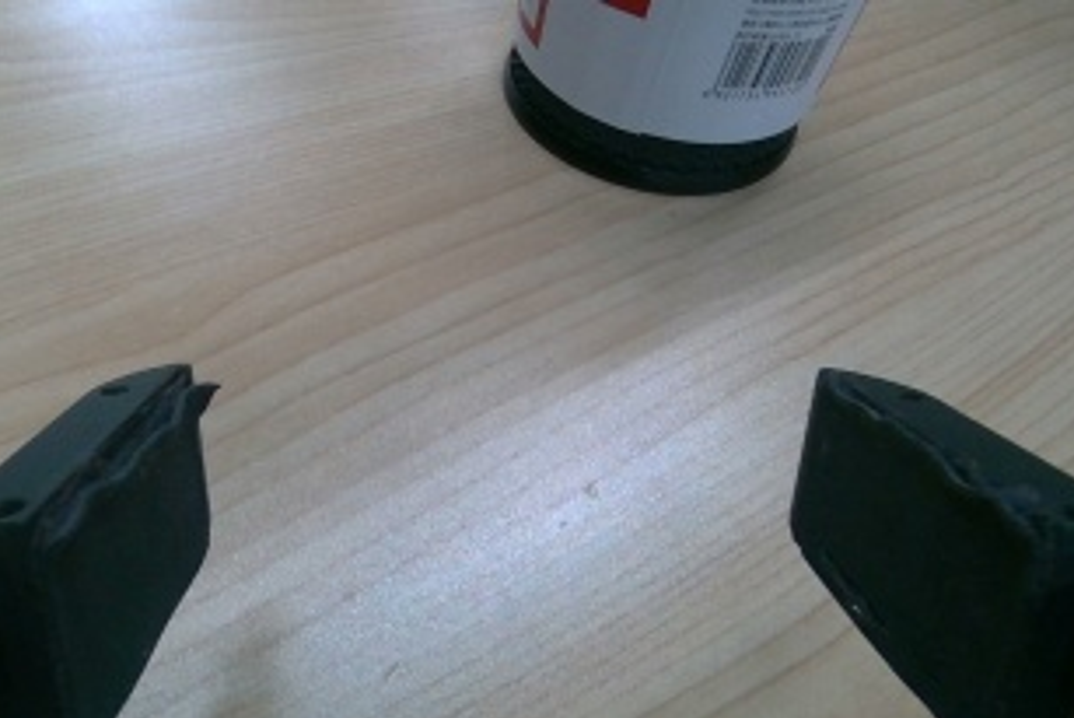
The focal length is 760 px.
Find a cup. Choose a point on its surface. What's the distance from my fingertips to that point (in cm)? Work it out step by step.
Where the fingertips would meet: at (522, 434), depth ~ 11.2 cm
Cup: at (666, 89), depth ~ 17.5 cm
Forward = object depth - fingertip depth = 17.5 - 11.2 = 6.3 cm
Right of the fingertips ~ 3.9 cm
Down from the fingertips ~ -7.9 cm
Straight-line distance = sqrt(forward**2 + right**2 + down**2) = sqrt(6.3**2 + 3.9**2 + (-7.9)**2) = 10.8 cm
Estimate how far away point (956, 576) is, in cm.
7.4
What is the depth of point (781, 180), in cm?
20.2
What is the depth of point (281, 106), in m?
0.20
